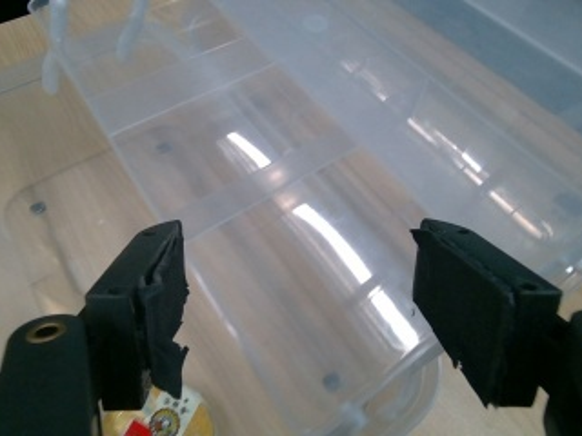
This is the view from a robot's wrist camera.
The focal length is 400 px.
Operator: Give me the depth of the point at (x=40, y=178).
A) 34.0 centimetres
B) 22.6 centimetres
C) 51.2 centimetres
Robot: A) 34.0 centimetres
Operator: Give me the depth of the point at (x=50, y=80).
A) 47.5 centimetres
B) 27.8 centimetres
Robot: B) 27.8 centimetres
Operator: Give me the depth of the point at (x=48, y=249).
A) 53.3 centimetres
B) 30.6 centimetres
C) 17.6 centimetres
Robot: B) 30.6 centimetres
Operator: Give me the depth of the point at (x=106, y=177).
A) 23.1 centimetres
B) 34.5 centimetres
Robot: B) 34.5 centimetres
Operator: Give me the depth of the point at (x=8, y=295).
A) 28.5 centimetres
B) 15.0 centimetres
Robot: A) 28.5 centimetres
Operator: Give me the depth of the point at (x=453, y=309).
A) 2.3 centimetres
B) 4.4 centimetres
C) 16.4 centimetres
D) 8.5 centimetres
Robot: D) 8.5 centimetres
